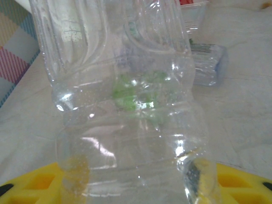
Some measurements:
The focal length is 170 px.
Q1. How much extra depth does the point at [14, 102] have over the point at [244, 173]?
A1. 0.423 m

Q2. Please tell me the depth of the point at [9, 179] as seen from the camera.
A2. 0.348 m

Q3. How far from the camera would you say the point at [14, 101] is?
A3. 0.493 m

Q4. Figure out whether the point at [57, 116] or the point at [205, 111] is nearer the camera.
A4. The point at [205, 111]

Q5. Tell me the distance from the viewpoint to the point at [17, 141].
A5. 0.395 m

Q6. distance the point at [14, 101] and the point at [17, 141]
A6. 0.158 m

